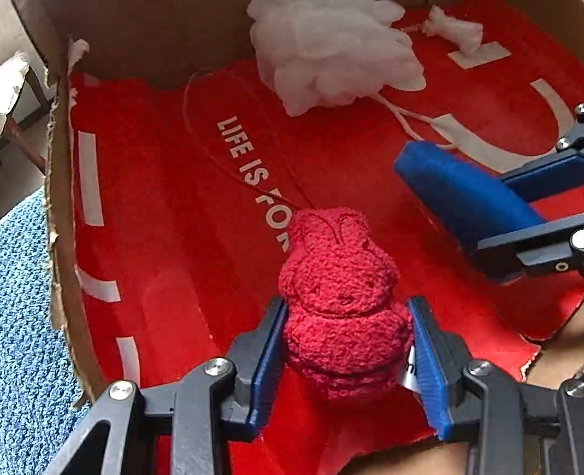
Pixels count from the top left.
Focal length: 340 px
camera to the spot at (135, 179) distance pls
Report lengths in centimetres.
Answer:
15.6 cm
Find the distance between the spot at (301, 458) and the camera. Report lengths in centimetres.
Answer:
11.1 cm
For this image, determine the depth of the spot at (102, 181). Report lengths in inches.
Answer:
5.7 in
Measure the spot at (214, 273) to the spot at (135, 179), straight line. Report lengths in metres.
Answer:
0.064 m
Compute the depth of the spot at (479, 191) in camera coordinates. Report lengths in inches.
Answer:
4.6 in
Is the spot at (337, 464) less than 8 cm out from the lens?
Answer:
no
